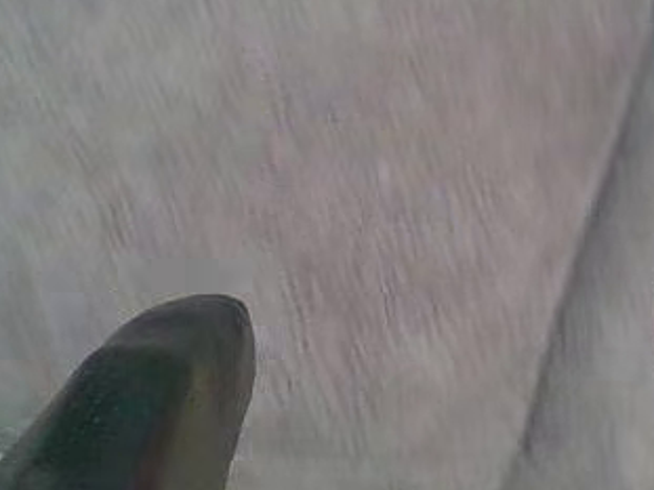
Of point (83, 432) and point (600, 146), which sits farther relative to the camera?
point (600, 146)

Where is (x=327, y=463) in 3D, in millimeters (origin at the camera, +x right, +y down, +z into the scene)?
(0, 68, 264)

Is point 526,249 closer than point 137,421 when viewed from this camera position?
No

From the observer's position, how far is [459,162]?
0.236 m

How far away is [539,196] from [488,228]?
1.8 centimetres

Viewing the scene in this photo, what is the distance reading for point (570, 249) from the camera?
24.9 cm

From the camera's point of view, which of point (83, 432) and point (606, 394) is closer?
point (83, 432)

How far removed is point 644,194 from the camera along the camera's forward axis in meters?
0.247

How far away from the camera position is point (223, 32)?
8.72 inches

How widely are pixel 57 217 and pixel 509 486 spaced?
0.162m

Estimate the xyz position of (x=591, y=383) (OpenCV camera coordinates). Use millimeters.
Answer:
(81, 42, 254)

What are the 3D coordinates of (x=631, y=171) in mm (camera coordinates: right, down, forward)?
(91, -22, 247)

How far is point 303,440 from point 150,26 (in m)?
0.127

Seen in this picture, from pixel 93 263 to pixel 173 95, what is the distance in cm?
5.0

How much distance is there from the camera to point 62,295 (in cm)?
23.4

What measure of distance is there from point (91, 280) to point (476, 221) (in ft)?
0.352

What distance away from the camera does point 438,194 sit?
236 millimetres

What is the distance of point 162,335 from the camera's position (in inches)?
3.33

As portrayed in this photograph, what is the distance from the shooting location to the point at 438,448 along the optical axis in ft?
0.859

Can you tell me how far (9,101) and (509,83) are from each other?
0.438ft

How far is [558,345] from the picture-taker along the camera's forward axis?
252 millimetres
